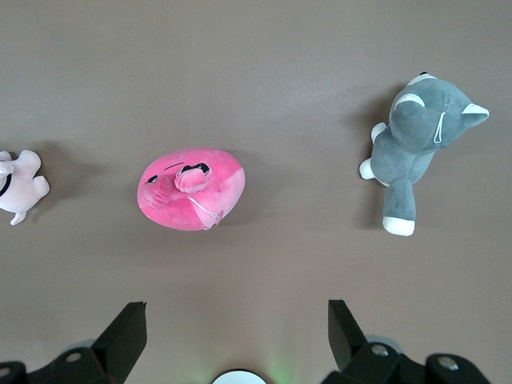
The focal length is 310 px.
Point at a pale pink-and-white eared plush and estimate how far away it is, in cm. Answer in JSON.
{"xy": [18, 185], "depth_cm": 56.6}
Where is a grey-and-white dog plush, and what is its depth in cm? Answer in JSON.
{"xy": [415, 145], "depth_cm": 49.2}
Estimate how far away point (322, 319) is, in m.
0.685
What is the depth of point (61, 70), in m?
0.588
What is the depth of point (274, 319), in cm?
68.6
